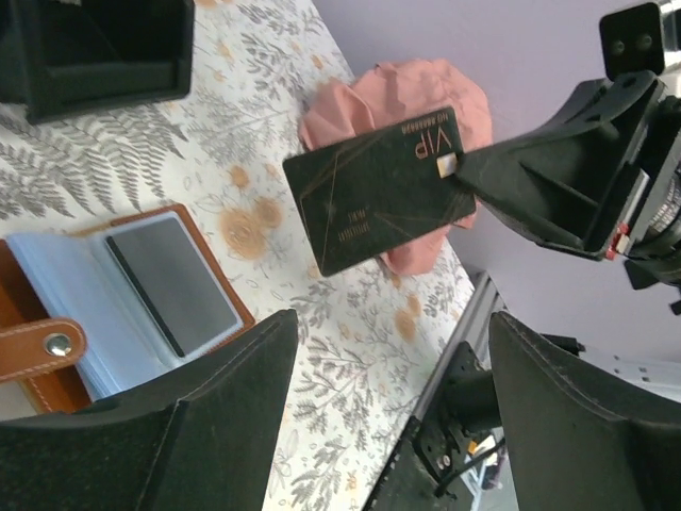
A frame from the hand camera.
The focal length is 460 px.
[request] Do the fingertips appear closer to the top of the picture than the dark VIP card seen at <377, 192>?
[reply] nope
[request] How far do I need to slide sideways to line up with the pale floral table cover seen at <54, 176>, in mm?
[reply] 204 millimetres left
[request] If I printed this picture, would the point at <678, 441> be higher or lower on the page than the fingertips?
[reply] lower
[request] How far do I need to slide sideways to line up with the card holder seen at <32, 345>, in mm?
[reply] 148 millimetres left
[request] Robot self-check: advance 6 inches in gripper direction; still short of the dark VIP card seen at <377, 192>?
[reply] nope
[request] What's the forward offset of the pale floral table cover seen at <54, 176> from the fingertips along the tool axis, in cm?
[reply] approximately 12.9 centimetres
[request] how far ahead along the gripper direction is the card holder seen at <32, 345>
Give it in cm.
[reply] approximately 1.0 centimetres
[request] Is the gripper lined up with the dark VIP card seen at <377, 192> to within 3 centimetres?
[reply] yep
